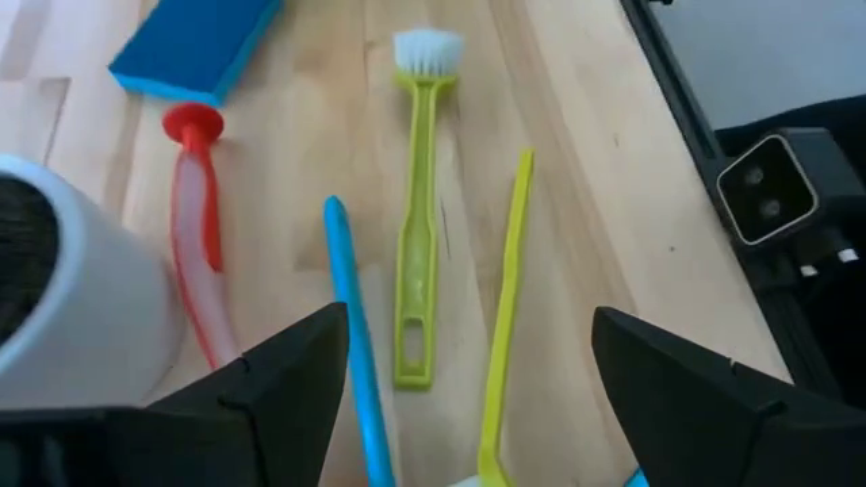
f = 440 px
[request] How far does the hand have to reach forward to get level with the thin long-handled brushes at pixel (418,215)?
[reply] about 11.0 centimetres
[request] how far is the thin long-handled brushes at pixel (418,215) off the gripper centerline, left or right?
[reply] 1.9 centimetres left
